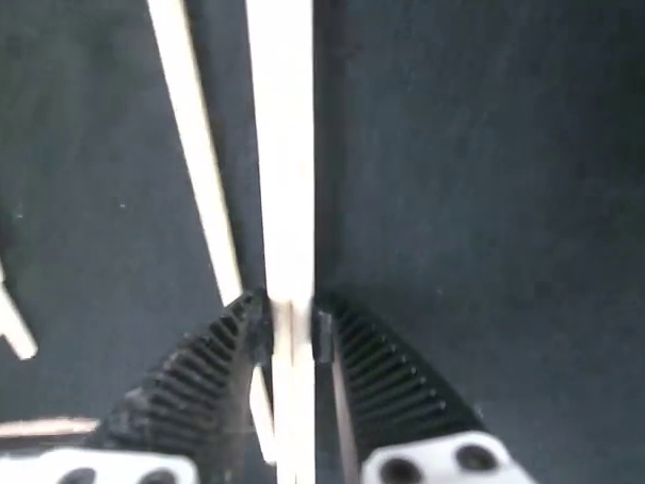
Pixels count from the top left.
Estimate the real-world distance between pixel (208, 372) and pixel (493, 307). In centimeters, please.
About 8.0 cm
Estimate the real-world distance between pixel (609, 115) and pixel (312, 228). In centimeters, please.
About 7.2 cm
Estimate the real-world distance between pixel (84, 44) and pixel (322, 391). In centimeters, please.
About 11.2 cm
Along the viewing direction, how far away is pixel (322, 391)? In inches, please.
About 5.9 in
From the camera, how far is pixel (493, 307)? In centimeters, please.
About 13.4 cm
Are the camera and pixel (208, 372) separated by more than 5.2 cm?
Yes
